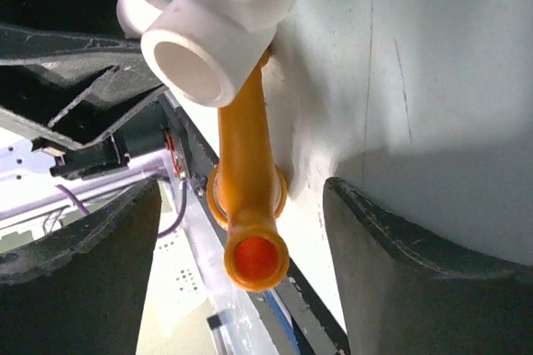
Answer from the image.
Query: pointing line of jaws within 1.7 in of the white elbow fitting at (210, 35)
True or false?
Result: false
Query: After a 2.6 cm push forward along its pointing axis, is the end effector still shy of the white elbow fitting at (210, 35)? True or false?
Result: false
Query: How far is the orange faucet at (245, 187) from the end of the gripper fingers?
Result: 0.5 cm
